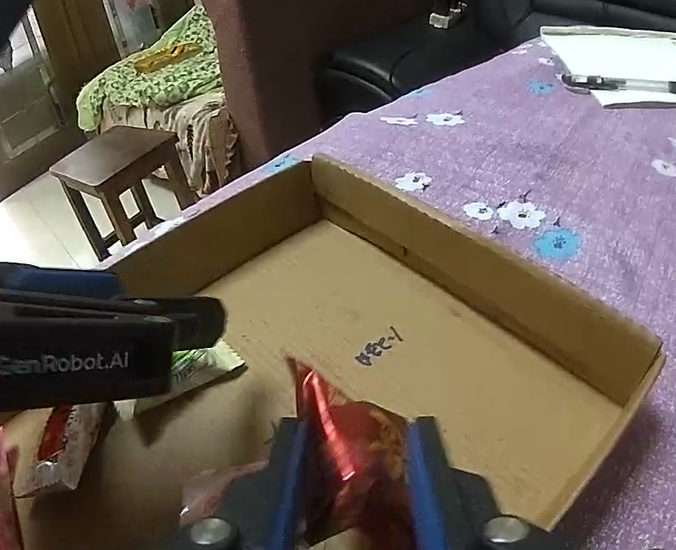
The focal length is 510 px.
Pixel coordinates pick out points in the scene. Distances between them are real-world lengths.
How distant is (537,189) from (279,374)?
180 mm

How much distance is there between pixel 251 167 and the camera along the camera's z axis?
145.6 cm

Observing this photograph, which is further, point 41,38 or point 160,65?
point 41,38

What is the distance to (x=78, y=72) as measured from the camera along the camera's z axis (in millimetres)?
2561

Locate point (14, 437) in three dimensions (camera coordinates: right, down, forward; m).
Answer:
(-0.157, 0.076, 0.200)

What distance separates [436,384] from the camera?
0.623ft

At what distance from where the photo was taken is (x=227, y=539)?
6.8 cm

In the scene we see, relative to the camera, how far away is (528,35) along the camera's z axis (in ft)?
4.120

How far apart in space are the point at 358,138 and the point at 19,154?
2905 mm

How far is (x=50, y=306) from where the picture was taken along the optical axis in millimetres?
108

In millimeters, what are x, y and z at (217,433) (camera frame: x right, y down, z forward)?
(-48, 61, 188)

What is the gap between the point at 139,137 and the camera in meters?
1.267

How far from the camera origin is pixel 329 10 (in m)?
1.218

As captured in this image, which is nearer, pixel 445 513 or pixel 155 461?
pixel 445 513

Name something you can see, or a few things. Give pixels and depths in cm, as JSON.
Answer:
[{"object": "shallow brown cardboard tray", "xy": [528, 339], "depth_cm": 19.4}, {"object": "shiny red foil-wrapped candy", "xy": [354, 446], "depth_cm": 10.7}]

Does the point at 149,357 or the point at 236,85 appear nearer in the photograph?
the point at 149,357

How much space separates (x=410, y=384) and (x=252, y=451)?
6.5 centimetres

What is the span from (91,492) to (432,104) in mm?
344
